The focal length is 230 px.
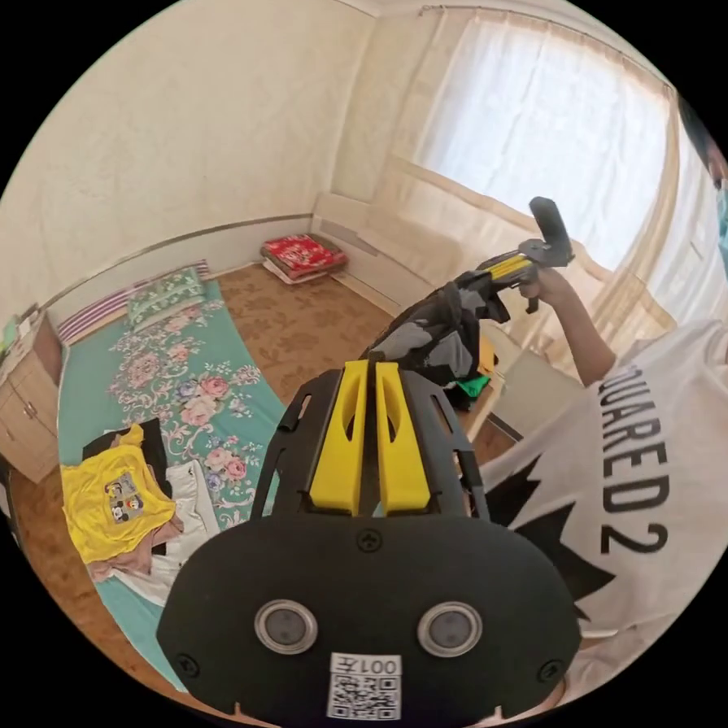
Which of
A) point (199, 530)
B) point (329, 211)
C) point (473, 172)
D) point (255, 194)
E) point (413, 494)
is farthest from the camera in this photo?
point (329, 211)

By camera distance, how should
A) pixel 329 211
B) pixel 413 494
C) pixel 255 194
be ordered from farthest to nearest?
pixel 329 211
pixel 255 194
pixel 413 494

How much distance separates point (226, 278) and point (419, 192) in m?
1.53

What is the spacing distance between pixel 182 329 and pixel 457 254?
1711mm

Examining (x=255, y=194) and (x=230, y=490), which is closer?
(x=230, y=490)

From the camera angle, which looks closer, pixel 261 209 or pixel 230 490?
pixel 230 490

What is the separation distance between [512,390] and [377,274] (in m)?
1.36

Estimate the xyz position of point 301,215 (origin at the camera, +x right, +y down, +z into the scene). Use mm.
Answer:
(-583, -1346, 1803)

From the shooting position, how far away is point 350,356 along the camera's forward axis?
47.53 inches

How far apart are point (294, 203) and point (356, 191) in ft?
1.82

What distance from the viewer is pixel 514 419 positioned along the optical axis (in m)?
1.62

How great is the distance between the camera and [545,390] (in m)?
1.30

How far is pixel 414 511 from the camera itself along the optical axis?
60mm

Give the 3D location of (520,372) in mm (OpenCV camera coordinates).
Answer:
(1085, 56, 1363)

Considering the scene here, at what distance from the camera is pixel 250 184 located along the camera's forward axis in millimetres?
1283

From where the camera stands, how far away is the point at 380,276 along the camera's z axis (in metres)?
1.66

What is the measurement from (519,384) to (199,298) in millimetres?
2305

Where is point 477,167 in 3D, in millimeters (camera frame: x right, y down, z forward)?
(635, -1119, 915)

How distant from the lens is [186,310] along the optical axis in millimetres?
1214

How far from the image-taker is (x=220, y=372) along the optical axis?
0.97 meters

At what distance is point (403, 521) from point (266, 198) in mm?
2115

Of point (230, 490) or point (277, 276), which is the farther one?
point (277, 276)

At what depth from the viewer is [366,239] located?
161.3 cm
